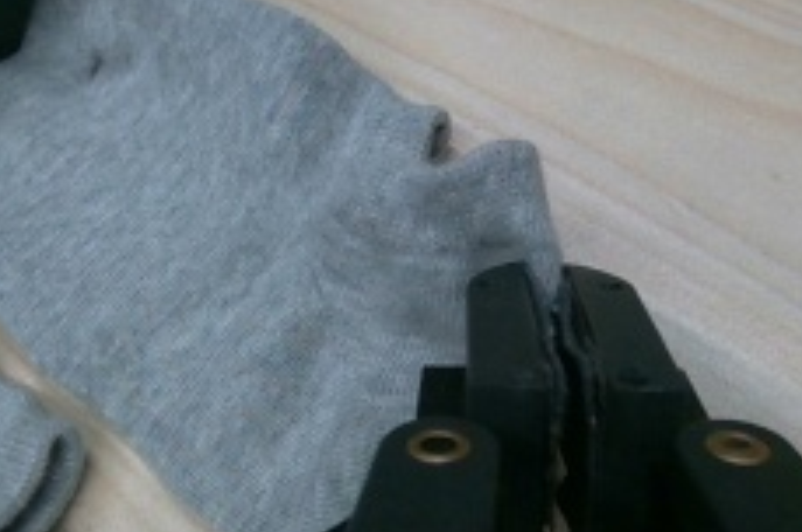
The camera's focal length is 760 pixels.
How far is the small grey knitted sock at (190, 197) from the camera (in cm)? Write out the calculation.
Actual span: about 7.6 cm
Endpoints: (40, 362), (333, 42)
Span in the image = sqrt((333 - 40)^2 + (362 - 42)^2) = 434 px
Depth = focal length * actual span / span in the image = 760 * 7.6 / 434 = 13.3 cm
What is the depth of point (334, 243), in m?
0.121
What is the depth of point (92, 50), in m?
0.161
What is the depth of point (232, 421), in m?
0.106
